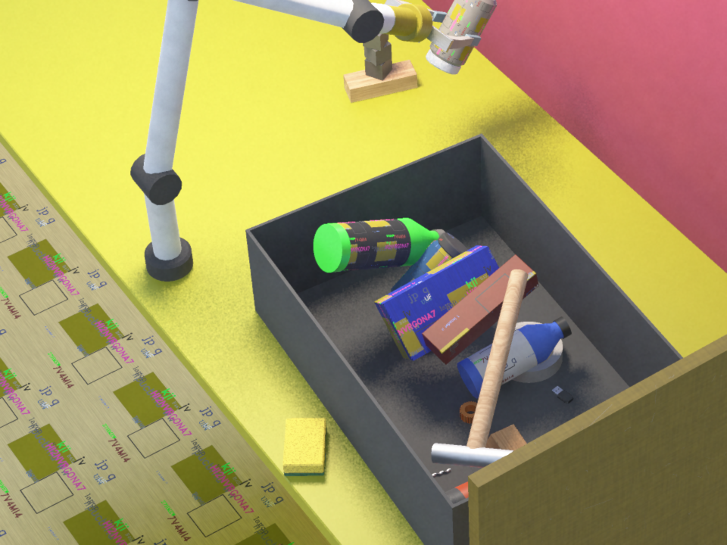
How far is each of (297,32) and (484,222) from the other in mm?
574

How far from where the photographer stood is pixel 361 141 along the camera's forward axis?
3597mm

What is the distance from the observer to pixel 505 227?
11.114ft

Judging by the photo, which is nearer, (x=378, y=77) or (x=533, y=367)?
(x=533, y=367)

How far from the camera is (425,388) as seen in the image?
3.210m

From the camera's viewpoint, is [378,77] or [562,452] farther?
[378,77]

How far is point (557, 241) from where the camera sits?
3.227 metres

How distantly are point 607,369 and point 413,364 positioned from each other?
28.4 centimetres

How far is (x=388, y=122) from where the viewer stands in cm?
362.8

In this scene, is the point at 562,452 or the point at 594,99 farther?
the point at 594,99

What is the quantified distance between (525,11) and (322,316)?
27.73 inches

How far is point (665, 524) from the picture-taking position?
275.3cm

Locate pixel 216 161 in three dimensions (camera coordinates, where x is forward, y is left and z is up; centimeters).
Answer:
(358.1, 23.7, 18.0)

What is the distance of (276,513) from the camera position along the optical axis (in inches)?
163.45

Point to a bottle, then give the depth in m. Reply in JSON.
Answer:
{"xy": [371, 244], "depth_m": 3.157}

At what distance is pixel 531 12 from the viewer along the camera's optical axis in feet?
12.047

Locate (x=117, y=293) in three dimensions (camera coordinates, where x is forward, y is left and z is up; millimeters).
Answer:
(4580, 511, -43)

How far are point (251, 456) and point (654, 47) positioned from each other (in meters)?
1.297
